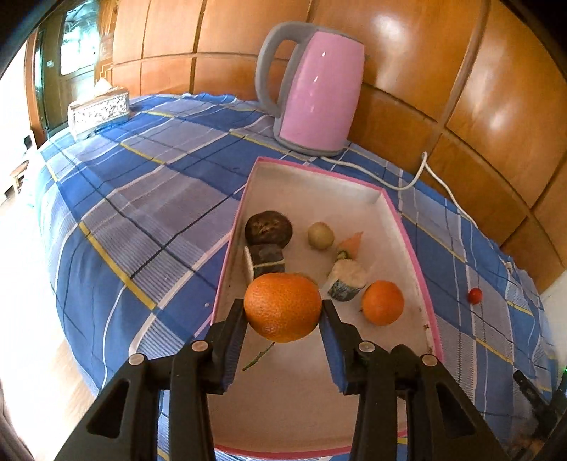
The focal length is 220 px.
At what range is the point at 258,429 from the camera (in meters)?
0.104

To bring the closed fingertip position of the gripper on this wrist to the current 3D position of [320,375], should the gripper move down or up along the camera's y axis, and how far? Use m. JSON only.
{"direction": "down", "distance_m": 0.059}

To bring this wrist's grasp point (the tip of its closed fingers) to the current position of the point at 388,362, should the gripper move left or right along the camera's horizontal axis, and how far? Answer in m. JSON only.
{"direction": "right", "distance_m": 0.038}

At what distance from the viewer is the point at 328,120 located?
0.314 metres

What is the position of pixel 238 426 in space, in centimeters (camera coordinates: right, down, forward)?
(-2.8, 11.6, 10.3)

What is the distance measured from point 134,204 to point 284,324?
0.727 ft

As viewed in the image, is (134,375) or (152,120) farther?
(152,120)

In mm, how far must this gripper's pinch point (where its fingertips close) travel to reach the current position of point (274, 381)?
58

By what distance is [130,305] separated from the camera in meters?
0.142

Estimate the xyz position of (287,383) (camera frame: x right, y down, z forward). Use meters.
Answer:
(0.004, 0.095, 0.130)

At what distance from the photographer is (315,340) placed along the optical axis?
0.155 metres

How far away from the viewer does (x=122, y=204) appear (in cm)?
20.4

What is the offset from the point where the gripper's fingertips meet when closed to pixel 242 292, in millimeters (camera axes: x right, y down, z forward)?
(-31, 2, 40)

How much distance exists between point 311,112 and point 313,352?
1.108 feet

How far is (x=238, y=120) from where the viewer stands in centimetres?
42.8

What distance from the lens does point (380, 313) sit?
155 millimetres

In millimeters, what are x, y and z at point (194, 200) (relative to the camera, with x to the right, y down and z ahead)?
(-100, -53, 231)

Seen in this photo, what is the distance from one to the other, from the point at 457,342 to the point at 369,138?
0.467 m

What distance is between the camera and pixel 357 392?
6.0 cm

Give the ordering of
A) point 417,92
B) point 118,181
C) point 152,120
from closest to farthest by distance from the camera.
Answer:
point 118,181 < point 417,92 < point 152,120

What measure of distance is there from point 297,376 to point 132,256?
17.2 cm

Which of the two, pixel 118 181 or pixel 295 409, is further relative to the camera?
pixel 118 181

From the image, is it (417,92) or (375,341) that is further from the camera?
(417,92)

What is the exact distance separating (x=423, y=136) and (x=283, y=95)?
0.339m

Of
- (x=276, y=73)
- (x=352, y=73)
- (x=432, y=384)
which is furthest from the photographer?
(x=276, y=73)

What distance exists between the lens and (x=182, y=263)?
17.5cm

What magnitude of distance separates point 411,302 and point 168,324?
22.2 cm
